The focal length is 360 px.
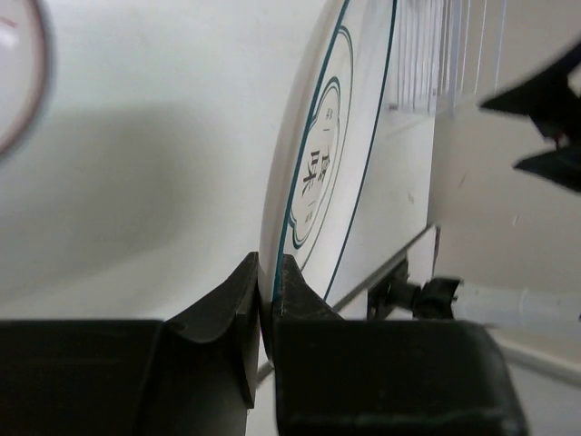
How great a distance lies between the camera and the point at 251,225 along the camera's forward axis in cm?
40.8

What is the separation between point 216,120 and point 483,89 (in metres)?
0.726

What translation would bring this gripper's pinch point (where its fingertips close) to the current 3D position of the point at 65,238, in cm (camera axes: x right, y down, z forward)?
(-15.4, -0.4, 10.9)

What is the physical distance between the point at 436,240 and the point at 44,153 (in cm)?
94.9

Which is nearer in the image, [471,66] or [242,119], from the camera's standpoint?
[242,119]

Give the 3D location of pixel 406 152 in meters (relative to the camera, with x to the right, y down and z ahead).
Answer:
(0.250, -0.141, 0.725)

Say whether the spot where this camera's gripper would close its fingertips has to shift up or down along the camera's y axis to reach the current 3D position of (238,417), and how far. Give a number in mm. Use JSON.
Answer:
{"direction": "down", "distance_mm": 26}

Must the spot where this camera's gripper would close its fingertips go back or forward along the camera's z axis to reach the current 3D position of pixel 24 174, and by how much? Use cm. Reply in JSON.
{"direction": "forward", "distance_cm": 8.2}

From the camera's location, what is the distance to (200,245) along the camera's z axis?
1.170 ft

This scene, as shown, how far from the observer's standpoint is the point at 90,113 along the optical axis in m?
0.256

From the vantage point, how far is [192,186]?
336mm

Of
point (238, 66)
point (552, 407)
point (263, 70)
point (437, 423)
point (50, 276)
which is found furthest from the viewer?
point (552, 407)

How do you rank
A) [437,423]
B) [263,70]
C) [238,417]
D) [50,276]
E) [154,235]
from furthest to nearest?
[263,70] → [154,235] → [50,276] → [238,417] → [437,423]

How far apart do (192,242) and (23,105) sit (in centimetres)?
17.4

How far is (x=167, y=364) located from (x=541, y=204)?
96.6 cm

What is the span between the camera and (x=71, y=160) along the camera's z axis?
252mm

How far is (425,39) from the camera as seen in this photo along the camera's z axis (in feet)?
2.292

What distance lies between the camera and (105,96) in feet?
0.858

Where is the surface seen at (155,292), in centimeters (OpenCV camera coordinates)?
(-11.7, 6.5, 32.6)

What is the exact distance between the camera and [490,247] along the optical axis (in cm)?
89.6

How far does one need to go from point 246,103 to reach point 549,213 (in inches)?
30.45

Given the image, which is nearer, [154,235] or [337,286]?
[154,235]

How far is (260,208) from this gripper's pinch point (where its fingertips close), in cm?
26.9

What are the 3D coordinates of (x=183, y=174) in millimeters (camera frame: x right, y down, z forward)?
(-91, -43, 326)

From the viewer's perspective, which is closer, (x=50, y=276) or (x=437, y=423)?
(x=437, y=423)

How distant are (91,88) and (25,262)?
0.129m

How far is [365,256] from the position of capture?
66.4 centimetres
